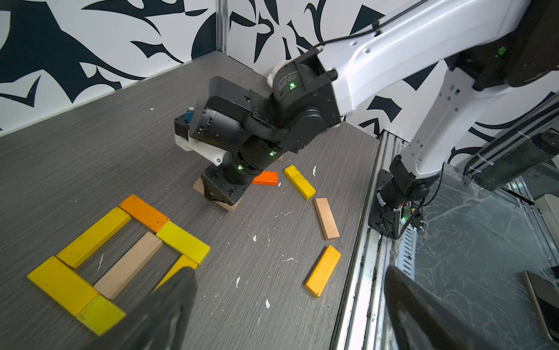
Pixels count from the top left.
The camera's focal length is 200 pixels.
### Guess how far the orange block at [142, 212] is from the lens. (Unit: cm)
Around 35.0 cm.

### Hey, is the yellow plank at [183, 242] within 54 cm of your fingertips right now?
Yep.

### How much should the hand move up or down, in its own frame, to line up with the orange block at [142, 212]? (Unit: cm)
Down 13.6 cm.

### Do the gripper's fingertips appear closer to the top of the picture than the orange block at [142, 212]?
Nope.

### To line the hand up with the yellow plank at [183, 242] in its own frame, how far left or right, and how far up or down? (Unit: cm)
Left 17.4 cm; down 17.0 cm.

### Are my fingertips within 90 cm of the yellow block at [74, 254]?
Yep.

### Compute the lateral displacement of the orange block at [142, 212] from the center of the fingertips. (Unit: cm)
Left 25.5 cm.

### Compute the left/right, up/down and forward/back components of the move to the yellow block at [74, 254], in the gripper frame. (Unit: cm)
Left 31.2 cm; down 14.9 cm; forward 14.2 cm.

